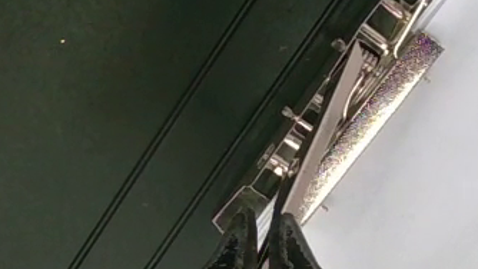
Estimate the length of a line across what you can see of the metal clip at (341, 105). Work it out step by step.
Physical size ~ 2.2 cm
Endpoints: (316, 87), (376, 131)
Size in pixels = sqrt((376 - 316)**2 + (131 - 87)**2) = 74 px
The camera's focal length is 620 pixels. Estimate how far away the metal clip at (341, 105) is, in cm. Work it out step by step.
Distance from the camera = focal length * physical size / size in pixels = 620 * 2.2 / 74 = 18.4 cm
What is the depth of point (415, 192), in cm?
19.4
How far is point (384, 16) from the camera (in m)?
0.174
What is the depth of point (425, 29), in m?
0.177
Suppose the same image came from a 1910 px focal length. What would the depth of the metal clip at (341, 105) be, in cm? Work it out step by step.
Distance from the camera = focal length * physical size / size in pixels = 1910 * 2.2 / 74 = 56.8 cm
